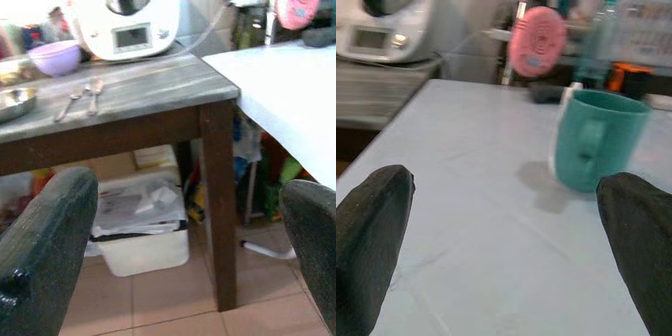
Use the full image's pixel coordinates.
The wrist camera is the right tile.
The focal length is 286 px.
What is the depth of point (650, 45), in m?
0.682
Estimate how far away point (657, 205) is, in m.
0.073
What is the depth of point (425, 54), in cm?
87.7
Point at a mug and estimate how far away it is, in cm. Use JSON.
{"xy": [597, 139], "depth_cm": 25.9}
